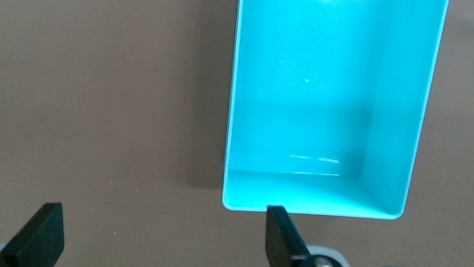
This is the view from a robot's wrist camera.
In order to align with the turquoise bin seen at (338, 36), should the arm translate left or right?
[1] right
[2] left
1
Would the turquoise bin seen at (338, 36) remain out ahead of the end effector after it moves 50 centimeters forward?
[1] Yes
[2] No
2
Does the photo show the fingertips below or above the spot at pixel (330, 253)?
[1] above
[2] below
1
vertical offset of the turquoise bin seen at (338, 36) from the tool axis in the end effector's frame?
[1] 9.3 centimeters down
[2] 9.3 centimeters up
2
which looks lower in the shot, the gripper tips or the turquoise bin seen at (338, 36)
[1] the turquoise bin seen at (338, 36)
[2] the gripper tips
2
